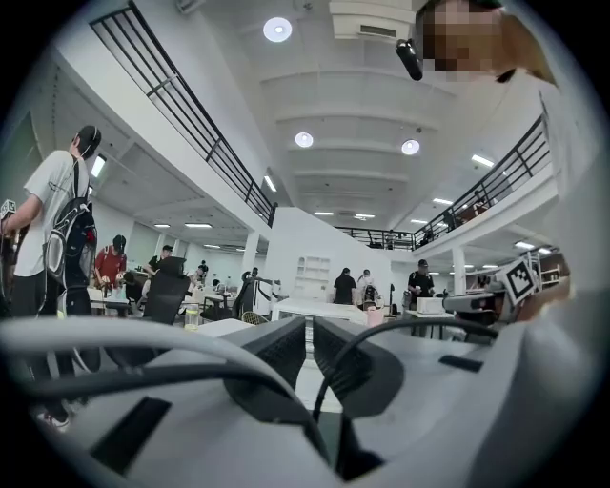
In this photo, of the spot at column 397, row 204 and the spot at column 336, row 159, the one closer to the camera is the spot at column 336, row 159.
When the spot at column 401, row 155 and the spot at column 251, row 118 are compared by camera distance, the farther is the spot at column 401, row 155.
Between the spot at column 251, row 118 and the spot at column 329, row 172, the distance is 3.92 m.
In this photo, of the spot at column 329, row 172 and the spot at column 224, row 122, the more distant one is the spot at column 329, row 172.
In the real scene, the spot at column 397, row 204 and the spot at column 224, row 122 are separated by 8.04 m, point to point.
Measured from the camera, the spot at column 282, row 212 is 4.97 m away.
distance from the spot at column 401, row 155 to the spot at column 282, row 212 is roughly 5.07 m
